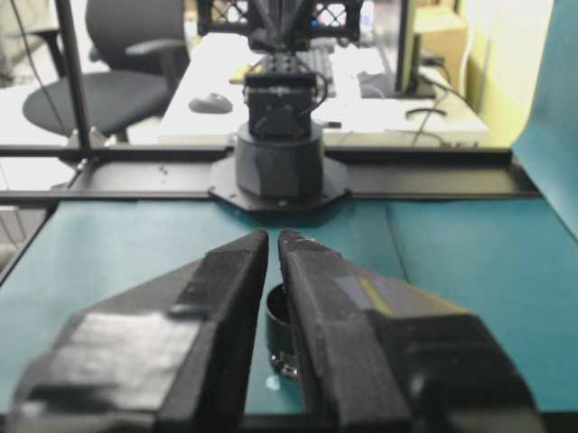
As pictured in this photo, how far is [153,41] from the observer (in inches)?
85.93

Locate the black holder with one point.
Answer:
(281,329)

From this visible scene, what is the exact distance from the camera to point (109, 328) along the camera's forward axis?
61mm

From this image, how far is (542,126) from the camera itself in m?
0.91

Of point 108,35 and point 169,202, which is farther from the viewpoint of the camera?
point 108,35

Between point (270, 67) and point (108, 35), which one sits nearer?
point (270, 67)

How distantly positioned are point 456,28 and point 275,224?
64.08 inches

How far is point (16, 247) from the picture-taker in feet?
2.38

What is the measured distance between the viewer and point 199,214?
79.3 cm

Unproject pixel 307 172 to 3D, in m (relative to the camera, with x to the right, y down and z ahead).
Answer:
(0.010, -0.098, 0.795)

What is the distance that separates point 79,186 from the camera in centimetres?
87.0

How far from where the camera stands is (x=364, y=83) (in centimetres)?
145.6

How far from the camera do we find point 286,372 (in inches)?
19.73

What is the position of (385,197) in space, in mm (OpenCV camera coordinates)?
(126, -68, 845)

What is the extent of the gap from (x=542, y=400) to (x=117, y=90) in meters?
2.03

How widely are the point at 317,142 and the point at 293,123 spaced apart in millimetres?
51

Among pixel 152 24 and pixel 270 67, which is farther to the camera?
pixel 152 24

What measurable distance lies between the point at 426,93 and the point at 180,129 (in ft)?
1.99
